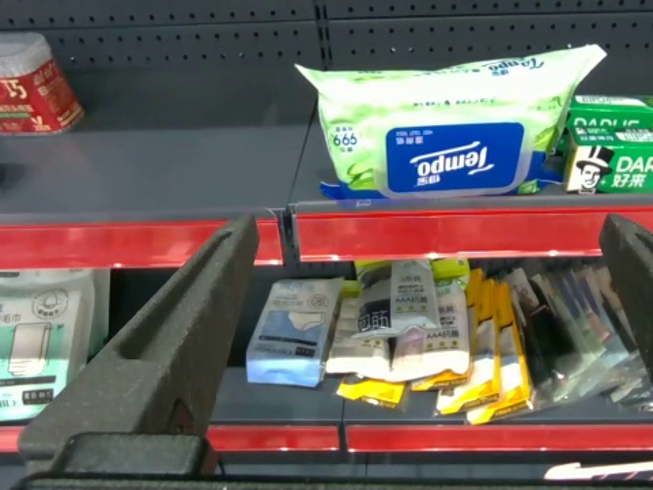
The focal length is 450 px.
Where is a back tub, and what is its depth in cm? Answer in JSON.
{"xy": [14, 82], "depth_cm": 43.4}
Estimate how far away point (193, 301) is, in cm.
9.4
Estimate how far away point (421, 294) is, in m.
0.709
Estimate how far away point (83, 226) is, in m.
0.366
